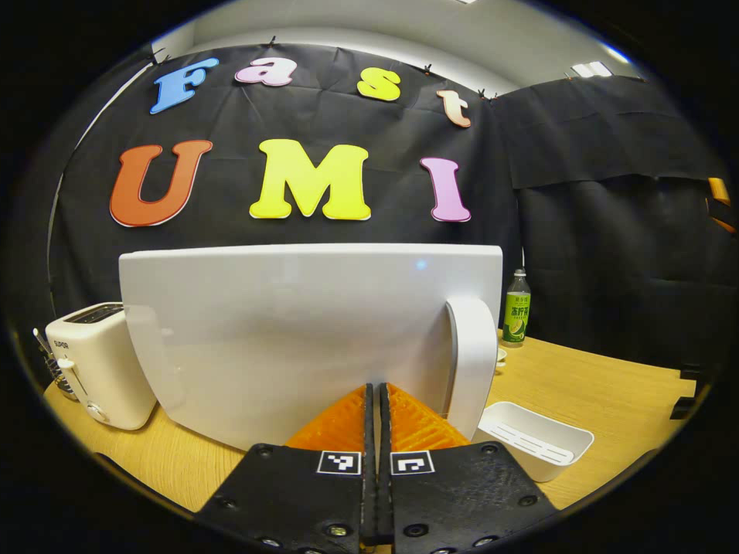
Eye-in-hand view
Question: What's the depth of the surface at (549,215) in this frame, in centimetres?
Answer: 77.9 centimetres or so.

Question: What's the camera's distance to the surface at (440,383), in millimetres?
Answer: The camera is 141 millimetres from the surface at (440,383).

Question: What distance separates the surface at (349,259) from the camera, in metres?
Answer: Around 0.128 metres.

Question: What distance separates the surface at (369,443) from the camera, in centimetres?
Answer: The depth is 7.6 centimetres.

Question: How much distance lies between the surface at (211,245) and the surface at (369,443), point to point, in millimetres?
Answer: About 603 millimetres.

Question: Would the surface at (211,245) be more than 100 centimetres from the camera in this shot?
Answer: no

